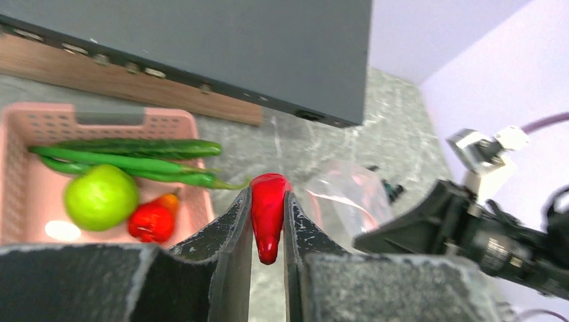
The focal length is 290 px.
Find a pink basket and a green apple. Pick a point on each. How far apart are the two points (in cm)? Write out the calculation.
Pink basket: pixel (38, 123), depth ≈ 34.4 cm
Green apple: pixel (101, 192), depth ≈ 32.9 cm
Difference across the image ≈ 11.8 cm
Depth difference = 34.4 - 32.9 = 1.5 cm
Straight-line distance = √(difference across the image² + depth difference²) = √(11.8² + 1.5²) = 11.9 cm
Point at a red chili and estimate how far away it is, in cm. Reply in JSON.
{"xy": [269, 186], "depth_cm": 13.8}
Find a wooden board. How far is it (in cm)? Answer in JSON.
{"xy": [32, 60], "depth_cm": 41.8}
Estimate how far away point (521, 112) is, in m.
0.746
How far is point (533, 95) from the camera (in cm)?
72.6
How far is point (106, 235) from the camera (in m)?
0.374
